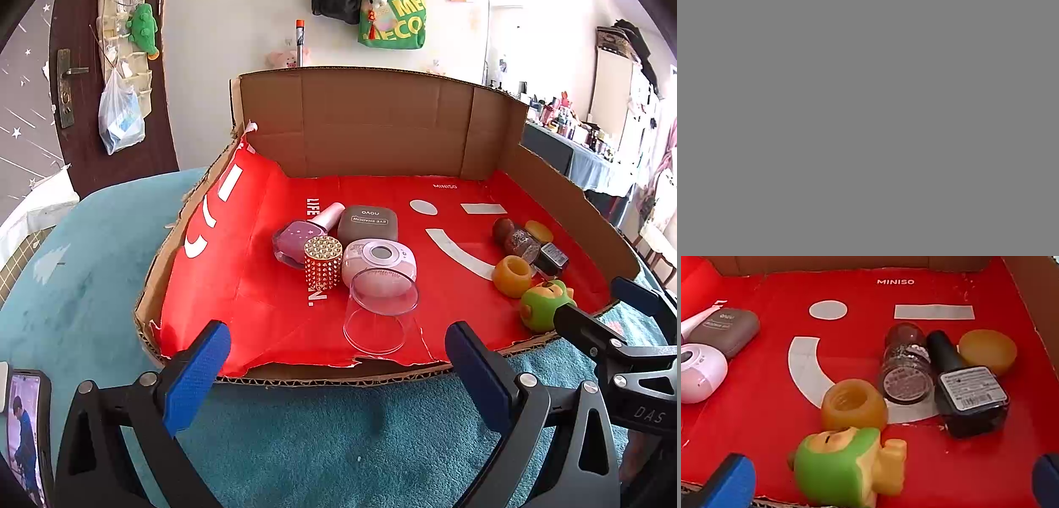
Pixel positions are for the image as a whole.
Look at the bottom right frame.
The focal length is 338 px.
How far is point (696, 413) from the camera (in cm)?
18.7
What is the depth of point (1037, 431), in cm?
16.5
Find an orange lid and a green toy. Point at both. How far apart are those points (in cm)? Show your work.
Orange lid: at (988, 351), depth ≈ 20.6 cm
Green toy: at (845, 465), depth ≈ 12.4 cm
Gap across the image ≈ 9.1 cm
Depth gap = 20.6 - 12.4 = 8.2 cm
Distance = √(gap across the image² + depth gap²) = √(9.1² + 8.2²) = 12.2 cm
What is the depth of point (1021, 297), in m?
0.237
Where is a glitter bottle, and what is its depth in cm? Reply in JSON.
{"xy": [906, 369], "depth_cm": 18.1}
